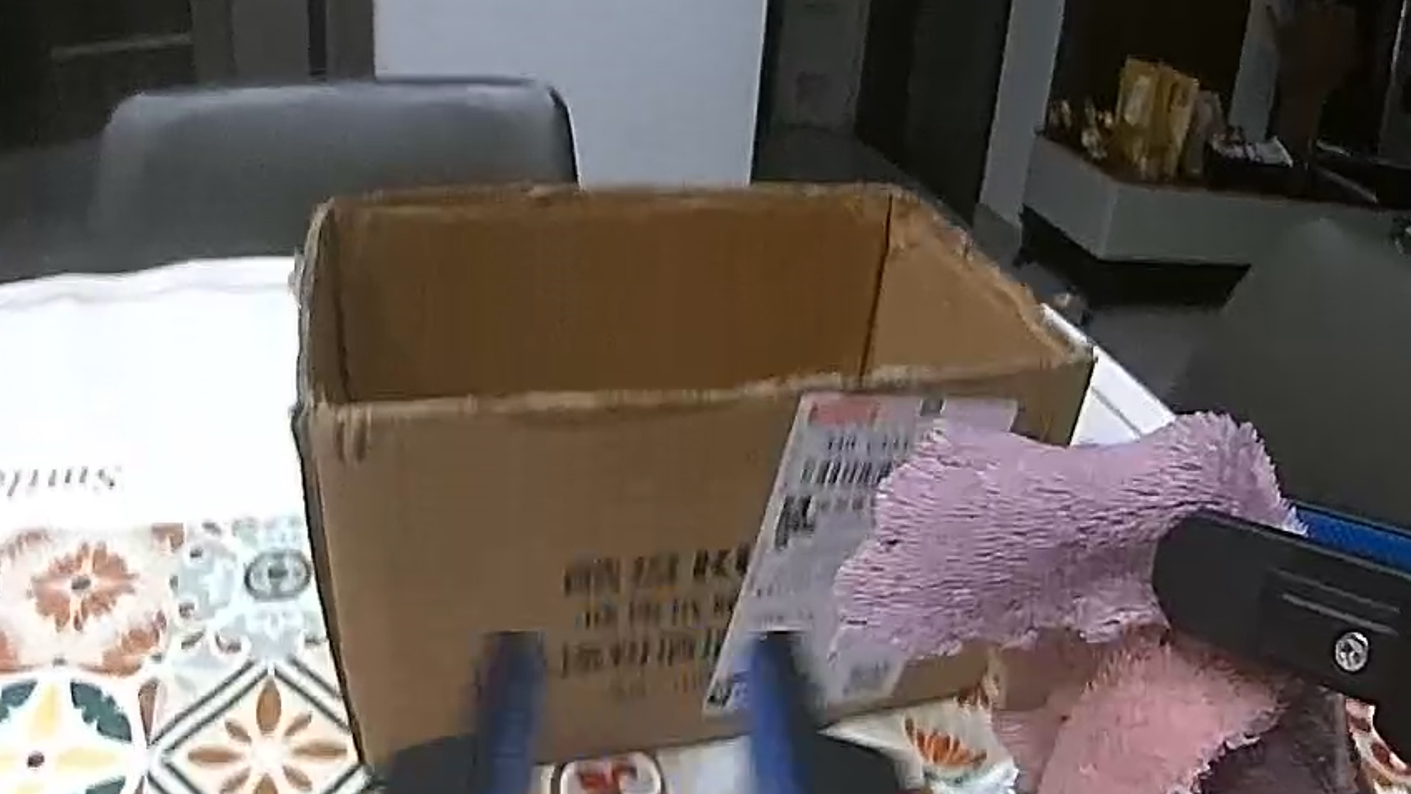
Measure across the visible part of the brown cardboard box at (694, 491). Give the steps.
True size ~ 20.1 cm
Endpoints: (692, 192), (696, 738)
Size in pixels = sqrt((696 - 692)**2 + (738 - 192)**2) = 546 px
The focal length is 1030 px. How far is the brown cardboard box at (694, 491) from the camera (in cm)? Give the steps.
Distance from the camera = focal length * true size / size in pixels = 1030 * 20.1 / 546 = 37.9 cm
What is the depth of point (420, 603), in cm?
27.6
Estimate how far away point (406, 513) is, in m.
0.257
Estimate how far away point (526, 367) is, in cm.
40.6
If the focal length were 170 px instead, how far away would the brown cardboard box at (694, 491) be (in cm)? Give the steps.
Distance from the camera = focal length * true size / size in pixels = 170 * 20.1 / 546 = 6.3 cm
